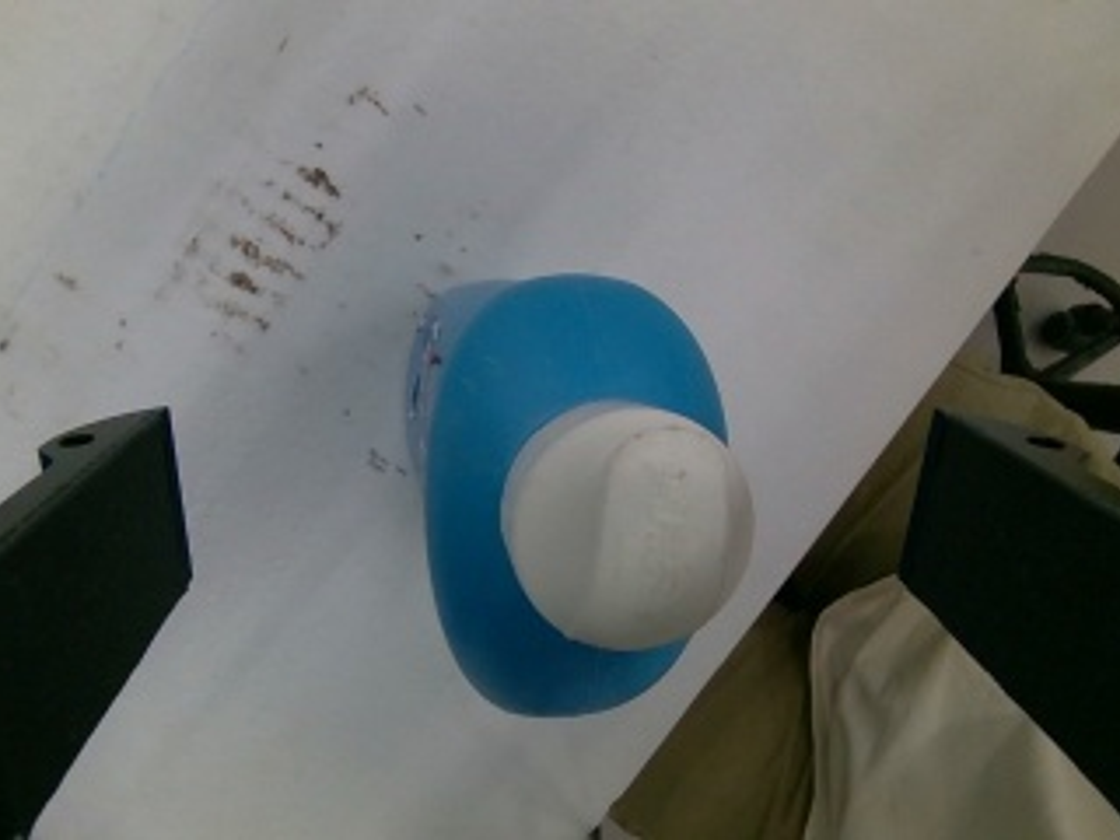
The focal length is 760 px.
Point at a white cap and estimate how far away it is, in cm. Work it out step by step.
Pixel: (628, 509)
Edges: (502, 526), (750, 526)
Apparent size = 750 - 502 = 248 px
Actual size: about 3.2 cm
Distance from the camera = focal length * actual size / apparent size = 760 * 3.2 / 248 = 9.8 cm
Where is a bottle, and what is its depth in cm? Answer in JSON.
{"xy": [575, 467], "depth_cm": 9.7}
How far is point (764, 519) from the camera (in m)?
0.303
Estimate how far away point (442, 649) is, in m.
0.293
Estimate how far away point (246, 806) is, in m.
0.291
